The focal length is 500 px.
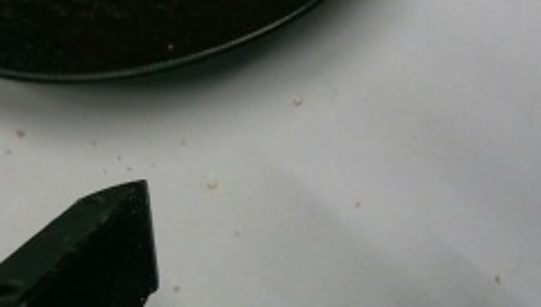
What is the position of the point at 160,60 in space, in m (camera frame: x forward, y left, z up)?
(0.152, 0.032, 0.028)

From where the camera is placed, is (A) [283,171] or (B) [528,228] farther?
(A) [283,171]

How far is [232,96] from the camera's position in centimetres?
17.1

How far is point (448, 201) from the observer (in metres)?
0.14

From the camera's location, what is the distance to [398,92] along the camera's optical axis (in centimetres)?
16.2

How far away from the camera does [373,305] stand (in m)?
0.13

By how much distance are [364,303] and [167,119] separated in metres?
0.09

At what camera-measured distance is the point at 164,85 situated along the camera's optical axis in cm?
17.7

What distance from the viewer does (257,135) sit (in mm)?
162

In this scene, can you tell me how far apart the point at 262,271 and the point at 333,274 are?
0.065 ft

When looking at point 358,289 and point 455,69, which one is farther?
point 455,69

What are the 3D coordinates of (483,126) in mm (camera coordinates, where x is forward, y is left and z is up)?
(151, -68, 9)

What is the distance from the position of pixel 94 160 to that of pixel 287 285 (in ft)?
0.25

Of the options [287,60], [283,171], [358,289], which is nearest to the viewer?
[358,289]

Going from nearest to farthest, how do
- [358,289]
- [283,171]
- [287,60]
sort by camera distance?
1. [358,289]
2. [283,171]
3. [287,60]

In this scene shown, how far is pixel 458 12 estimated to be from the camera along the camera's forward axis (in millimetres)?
176

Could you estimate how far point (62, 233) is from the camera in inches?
2.98

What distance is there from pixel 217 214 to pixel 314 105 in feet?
0.16

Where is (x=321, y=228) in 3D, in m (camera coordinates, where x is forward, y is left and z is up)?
(0.142, -0.015, -0.022)

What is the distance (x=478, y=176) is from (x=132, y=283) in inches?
4.11

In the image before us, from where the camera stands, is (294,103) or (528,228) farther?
(294,103)

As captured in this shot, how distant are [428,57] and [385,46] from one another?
16 mm

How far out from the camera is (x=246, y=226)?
14.6 centimetres
